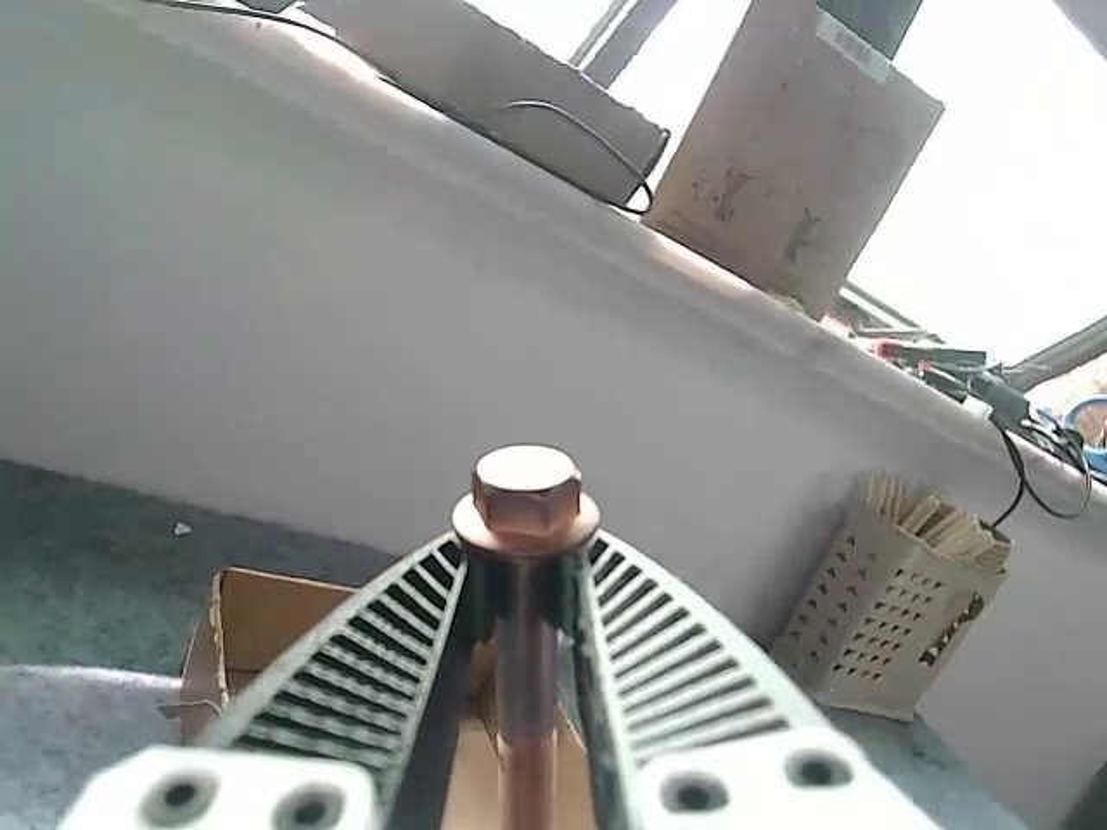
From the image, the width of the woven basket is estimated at 135 mm.
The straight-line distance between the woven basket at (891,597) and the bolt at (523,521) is 584 mm.
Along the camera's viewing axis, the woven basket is 619 mm out.
